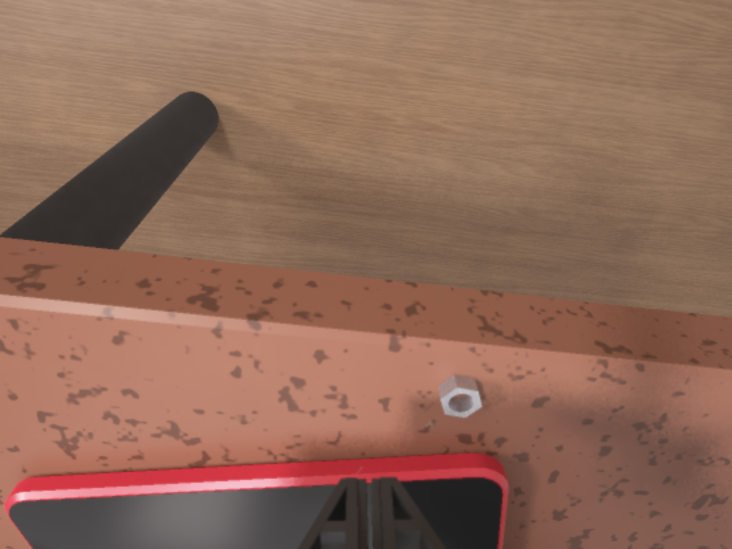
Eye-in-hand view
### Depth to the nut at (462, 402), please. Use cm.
Depth: 13.6 centimeters.

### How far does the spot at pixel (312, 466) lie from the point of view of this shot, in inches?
Roughly 5.8 inches from the viewpoint.

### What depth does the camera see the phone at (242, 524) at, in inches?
Roughly 6.0 inches from the viewpoint.

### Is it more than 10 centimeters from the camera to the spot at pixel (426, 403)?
Yes.

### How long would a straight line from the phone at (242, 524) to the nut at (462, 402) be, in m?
0.077 meters

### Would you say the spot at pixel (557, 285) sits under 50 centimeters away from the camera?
No.

